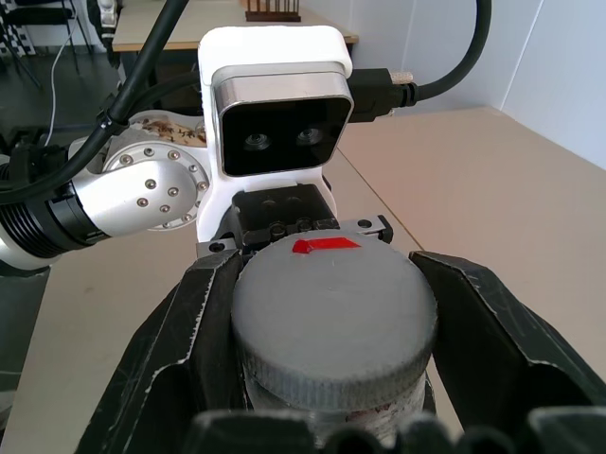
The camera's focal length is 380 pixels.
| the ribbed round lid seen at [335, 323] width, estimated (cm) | 4.3 |
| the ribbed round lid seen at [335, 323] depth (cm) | 7.7 |
